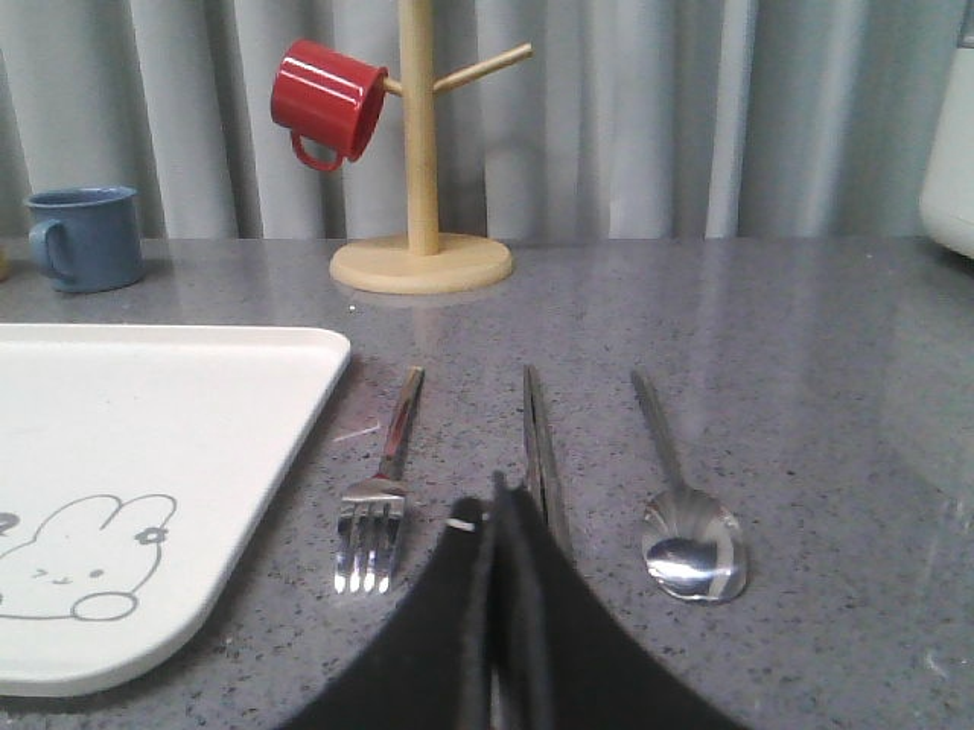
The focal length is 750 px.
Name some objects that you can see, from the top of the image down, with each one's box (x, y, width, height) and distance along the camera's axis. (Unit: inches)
1. wooden mug rack: [330, 0, 203, 294]; 23.6 in
2. red mug: [271, 40, 117, 132]; 21.3 in
3. blue mug: [26, 187, 119, 107]; 21.7 in
4. white tray: [0, 324, 350, 373]; 13.0 in
5. metal fork: [335, 367, 90, 226]; 11.3 in
6. metal spoon: [632, 371, 115, 231]; 10.6 in

